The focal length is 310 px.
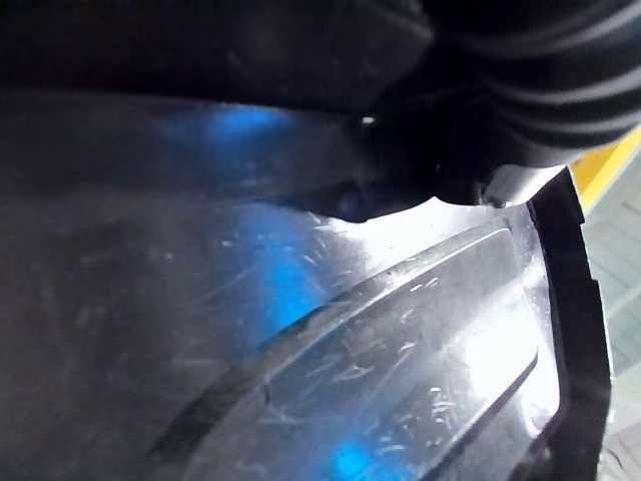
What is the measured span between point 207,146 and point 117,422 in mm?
48

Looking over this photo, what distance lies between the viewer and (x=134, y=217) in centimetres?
5.1

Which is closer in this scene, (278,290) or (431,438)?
(278,290)

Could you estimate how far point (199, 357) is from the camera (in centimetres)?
5.6

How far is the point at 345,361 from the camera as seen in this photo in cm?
7.3

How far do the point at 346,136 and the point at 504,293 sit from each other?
0.095m

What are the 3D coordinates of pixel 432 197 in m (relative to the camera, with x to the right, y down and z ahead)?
(0.032, -0.019, 0.096)

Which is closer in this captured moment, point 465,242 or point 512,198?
point 512,198

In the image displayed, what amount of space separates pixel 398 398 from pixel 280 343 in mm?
38

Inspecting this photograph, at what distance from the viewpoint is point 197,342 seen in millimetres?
56

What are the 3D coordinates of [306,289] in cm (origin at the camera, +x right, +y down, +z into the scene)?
(-0.5, 0.7, 7.0)

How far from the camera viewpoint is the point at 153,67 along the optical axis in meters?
0.050

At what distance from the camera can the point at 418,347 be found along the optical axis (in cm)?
9.0

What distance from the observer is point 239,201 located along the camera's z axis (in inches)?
2.44

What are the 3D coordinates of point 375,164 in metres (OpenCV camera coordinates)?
(0.012, -0.025, 0.082)

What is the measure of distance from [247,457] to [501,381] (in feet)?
0.330

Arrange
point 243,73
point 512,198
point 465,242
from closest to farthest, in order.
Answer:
point 243,73, point 512,198, point 465,242

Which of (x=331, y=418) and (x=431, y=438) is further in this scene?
(x=431, y=438)

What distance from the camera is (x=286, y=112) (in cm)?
6.8

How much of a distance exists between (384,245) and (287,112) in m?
0.041

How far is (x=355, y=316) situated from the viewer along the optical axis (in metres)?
0.077

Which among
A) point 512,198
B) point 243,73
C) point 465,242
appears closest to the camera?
point 243,73
